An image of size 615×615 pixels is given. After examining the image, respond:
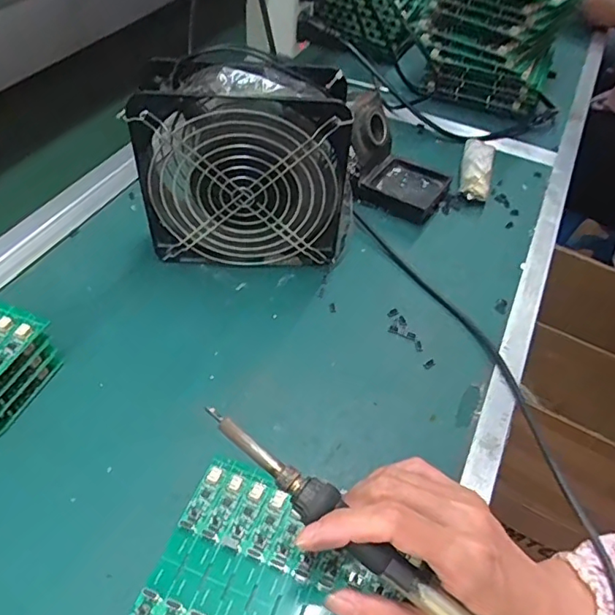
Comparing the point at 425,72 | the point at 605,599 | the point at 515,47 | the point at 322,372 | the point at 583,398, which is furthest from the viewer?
the point at 583,398

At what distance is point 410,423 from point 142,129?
269 millimetres

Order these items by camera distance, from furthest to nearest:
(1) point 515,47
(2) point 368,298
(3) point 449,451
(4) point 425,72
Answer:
(4) point 425,72 > (1) point 515,47 > (2) point 368,298 > (3) point 449,451

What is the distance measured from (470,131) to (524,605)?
50.5 cm

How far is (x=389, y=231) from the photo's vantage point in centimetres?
48.7

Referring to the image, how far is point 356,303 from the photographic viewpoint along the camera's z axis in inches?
17.03

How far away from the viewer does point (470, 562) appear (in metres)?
0.246

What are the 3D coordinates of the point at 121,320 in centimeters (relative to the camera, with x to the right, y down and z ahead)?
(-14.1, 1.0, 40.4)

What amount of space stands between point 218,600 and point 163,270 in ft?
0.823

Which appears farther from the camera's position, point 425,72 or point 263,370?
point 425,72

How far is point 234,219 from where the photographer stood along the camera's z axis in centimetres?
41.2

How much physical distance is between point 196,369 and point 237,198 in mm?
129

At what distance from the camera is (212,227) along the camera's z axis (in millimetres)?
417

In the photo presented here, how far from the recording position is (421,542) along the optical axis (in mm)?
247

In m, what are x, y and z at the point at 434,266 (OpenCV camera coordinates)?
(0.110, -0.036, 0.463)

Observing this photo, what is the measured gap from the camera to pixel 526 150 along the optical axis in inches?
23.62

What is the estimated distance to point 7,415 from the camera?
341mm

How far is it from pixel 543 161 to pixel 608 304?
1.578ft

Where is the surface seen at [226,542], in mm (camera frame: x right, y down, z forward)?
(-46, 134, 304)

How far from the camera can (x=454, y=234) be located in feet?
1.626

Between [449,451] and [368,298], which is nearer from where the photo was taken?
[449,451]

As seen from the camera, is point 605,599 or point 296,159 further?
point 296,159

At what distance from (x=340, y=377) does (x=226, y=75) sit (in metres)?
0.219
